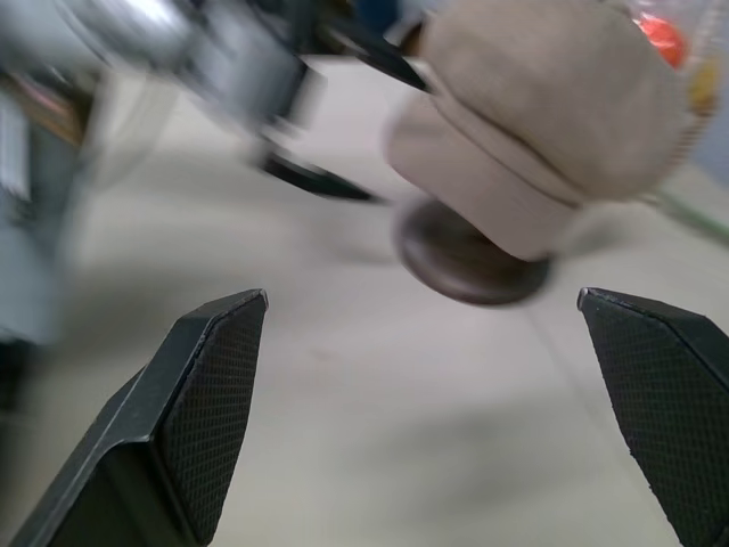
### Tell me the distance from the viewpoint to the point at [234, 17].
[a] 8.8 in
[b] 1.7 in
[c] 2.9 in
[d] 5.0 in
a

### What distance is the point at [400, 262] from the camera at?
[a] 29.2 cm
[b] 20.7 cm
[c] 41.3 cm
c

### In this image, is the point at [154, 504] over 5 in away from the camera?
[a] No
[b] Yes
a

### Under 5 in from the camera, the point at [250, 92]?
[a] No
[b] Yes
a

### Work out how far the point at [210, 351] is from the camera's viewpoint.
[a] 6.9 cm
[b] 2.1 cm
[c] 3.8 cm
a

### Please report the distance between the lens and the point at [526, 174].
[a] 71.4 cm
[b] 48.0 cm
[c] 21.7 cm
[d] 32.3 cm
d

